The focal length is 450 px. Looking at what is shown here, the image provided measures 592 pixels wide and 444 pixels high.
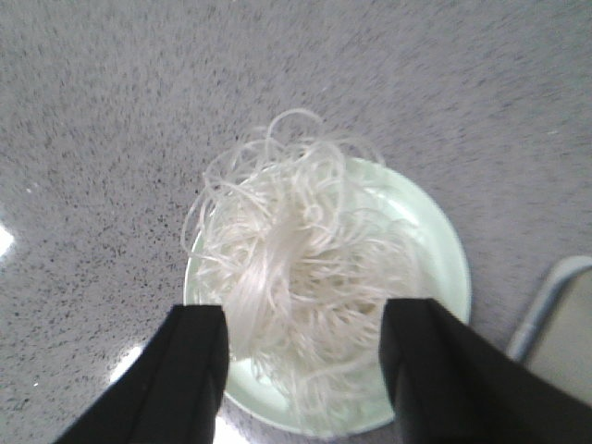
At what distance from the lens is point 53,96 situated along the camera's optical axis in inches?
15.31

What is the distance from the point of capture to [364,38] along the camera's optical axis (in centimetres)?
38.3

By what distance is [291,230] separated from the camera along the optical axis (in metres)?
0.251

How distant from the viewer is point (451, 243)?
0.965ft

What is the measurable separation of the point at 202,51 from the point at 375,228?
216 millimetres

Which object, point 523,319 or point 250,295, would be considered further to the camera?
point 523,319

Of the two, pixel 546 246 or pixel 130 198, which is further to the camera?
pixel 130 198

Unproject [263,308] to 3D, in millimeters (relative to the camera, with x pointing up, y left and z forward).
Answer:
(-50, 16, 237)

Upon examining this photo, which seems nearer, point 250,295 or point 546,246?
point 250,295

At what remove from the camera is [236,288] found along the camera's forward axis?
9.67 inches

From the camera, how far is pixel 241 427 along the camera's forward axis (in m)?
0.284

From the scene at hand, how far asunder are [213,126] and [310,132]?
3.09 inches

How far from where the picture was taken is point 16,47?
0.412 m

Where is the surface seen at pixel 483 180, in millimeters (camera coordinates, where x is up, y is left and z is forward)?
(22, -136, 328)

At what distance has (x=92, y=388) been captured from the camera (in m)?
0.299

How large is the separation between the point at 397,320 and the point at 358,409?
0.193m
